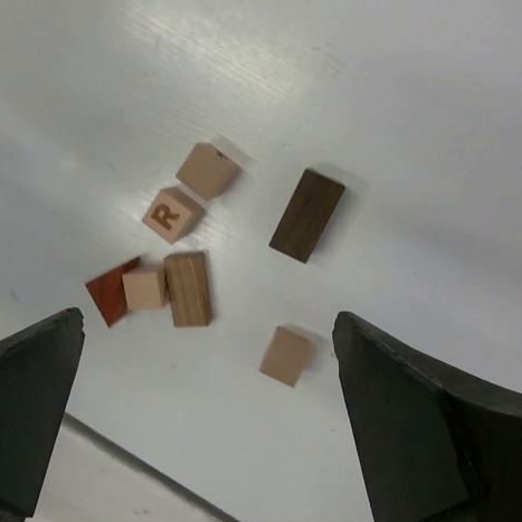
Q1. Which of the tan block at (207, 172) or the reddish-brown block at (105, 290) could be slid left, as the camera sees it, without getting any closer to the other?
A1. the reddish-brown block

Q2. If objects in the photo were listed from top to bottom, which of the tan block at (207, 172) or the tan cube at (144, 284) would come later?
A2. the tan cube

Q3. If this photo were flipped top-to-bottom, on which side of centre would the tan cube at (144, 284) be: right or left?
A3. left

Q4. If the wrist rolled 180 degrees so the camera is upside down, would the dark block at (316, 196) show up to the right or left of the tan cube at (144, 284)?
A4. left

